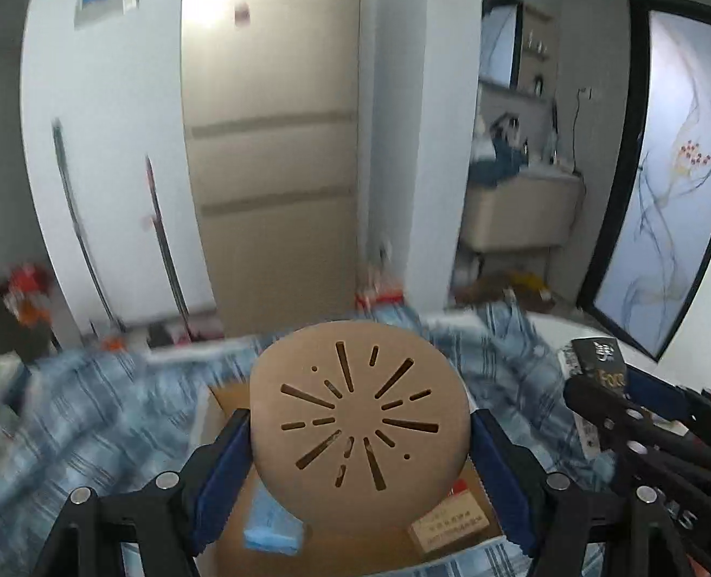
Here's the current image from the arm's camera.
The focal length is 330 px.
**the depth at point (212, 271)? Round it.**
104 centimeters

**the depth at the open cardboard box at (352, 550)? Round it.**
19 centimeters

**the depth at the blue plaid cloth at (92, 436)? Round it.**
24 centimeters

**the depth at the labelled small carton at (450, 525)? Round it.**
19 centimeters

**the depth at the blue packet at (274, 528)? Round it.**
19 centimeters

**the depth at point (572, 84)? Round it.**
143 centimeters

